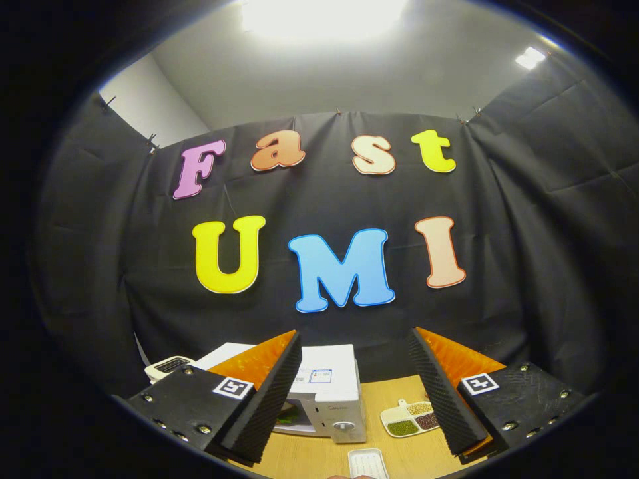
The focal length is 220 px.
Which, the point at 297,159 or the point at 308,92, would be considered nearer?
the point at 297,159

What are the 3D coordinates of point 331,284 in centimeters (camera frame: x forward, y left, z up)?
(68.9, -3.9, -16.9)

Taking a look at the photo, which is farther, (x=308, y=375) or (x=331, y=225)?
(x=331, y=225)

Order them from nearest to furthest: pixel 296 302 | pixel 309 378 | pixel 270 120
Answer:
pixel 309 378 < pixel 296 302 < pixel 270 120

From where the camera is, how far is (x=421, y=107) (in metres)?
1.612

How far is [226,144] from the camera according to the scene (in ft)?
2.756

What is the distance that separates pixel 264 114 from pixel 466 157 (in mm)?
1987

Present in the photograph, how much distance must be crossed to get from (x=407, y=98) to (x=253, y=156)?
1801 millimetres

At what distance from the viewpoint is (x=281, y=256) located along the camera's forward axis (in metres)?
0.721

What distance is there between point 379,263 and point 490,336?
59.8cm

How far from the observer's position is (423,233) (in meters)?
0.700

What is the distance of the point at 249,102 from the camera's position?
1.633m

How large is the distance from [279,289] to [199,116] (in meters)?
2.372

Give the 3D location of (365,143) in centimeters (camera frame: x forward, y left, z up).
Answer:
(80.0, -18.1, 46.4)

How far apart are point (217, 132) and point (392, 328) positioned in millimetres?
1257

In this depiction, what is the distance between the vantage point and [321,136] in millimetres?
818

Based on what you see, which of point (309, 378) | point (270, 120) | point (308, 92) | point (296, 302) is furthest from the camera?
point (308, 92)

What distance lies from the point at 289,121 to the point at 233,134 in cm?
27.7

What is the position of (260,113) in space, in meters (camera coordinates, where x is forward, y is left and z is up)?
(1.805, 0.683, 1.494)

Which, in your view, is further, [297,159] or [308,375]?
[297,159]

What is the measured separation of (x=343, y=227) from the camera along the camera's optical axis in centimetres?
72.8

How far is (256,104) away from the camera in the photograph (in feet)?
5.490

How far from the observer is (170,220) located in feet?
2.544
